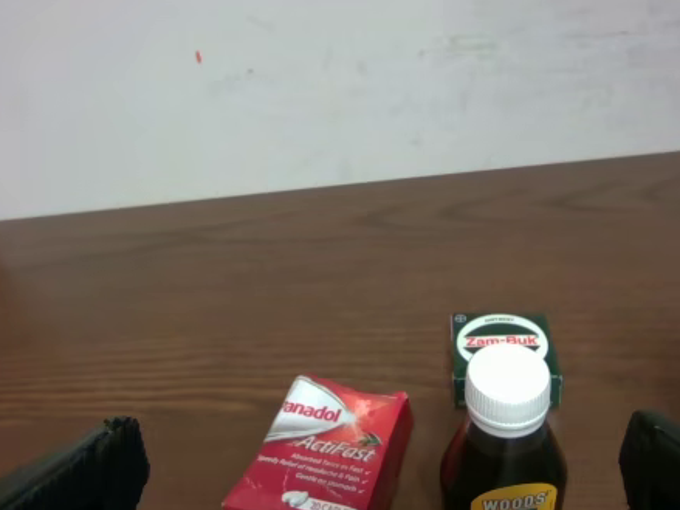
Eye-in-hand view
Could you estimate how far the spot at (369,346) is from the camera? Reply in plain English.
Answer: The camera sees the spot at (369,346) at a depth of 14.5 inches.
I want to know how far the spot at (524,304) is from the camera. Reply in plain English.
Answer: The estimated depth of the spot at (524,304) from the camera is 14.9 inches.
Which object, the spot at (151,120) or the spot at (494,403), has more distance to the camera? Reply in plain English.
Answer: Seen from the camera, of the spot at (151,120) and the spot at (494,403) the further one is the spot at (151,120).
